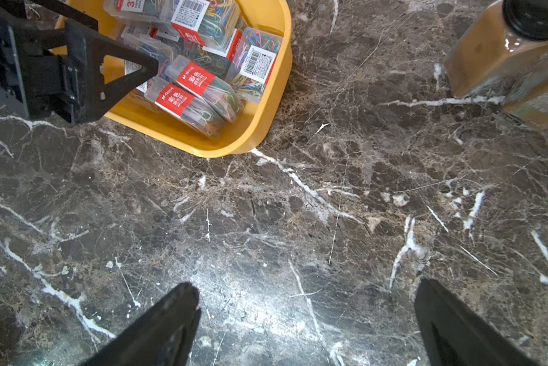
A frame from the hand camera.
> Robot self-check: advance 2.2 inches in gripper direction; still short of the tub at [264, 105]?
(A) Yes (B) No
(A) Yes
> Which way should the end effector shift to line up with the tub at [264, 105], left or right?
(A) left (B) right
(A) left
